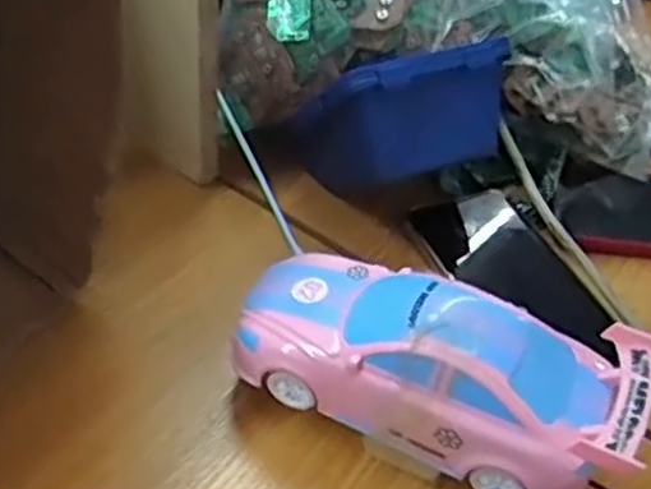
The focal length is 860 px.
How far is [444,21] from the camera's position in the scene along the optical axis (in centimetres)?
61.5

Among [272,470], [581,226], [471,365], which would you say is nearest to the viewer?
[471,365]

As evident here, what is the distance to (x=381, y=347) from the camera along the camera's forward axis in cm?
41.9

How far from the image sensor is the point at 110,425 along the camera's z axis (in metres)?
0.474

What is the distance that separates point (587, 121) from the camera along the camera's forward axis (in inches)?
24.63

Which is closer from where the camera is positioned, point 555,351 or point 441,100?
point 555,351

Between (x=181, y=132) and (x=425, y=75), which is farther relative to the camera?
(x=181, y=132)

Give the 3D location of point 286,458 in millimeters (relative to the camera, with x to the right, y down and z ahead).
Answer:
(-21, 116, 466)

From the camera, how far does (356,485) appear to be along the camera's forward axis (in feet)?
1.493

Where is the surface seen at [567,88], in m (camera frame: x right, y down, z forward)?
(0.170, -0.110, 0.618)

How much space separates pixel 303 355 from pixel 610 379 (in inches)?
5.83

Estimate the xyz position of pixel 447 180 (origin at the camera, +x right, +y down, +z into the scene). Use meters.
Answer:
(0.087, -0.046, 0.625)

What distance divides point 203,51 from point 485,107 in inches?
7.28

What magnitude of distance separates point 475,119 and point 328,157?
100 millimetres

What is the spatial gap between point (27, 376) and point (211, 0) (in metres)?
0.248

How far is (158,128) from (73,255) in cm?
13.0

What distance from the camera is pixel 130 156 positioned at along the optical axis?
63.7 cm

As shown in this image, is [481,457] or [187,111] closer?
[481,457]

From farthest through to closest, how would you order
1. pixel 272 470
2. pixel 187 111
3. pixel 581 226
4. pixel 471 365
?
pixel 581 226
pixel 187 111
pixel 272 470
pixel 471 365

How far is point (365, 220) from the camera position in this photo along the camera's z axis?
1.926 feet

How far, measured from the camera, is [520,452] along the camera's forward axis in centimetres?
40.0

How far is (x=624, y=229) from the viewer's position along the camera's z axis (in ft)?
2.107
